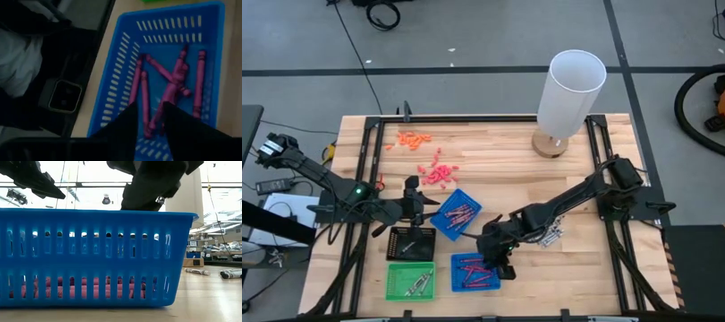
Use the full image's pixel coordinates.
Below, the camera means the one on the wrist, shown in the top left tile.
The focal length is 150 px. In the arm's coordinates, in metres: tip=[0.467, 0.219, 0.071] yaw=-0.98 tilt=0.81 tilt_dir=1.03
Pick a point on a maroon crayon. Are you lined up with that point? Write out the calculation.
Maroon crayon: pixel (168, 96)
Where the gripper would land if lowered straight down: (172, 116)
Gap right in the image ≈ 0.000 m
Gap up in the image ≈ 0.022 m
Image right, in the arm's axes = (cos(yaw), sin(yaw)) = (cos(-0.98), sin(-0.98)) = (0.557, -0.830)
Image up, in the arm's axes = (-sin(yaw), cos(yaw)) = (0.830, 0.557)
Move = gap right × image right + gap up × image up = 0.000 × (0.557, -0.830) + 0.022 × (0.830, 0.557) = (0.018, 0.012) m
Target = tip + move = (0.467, 0.219) + (0.018, 0.012) = (0.485, 0.231) m
Length of the move = √(0.018² + 0.012²) = 0.022 m
Lined up (within 0.02 m)? 0.022 ≥ 0.02, so no
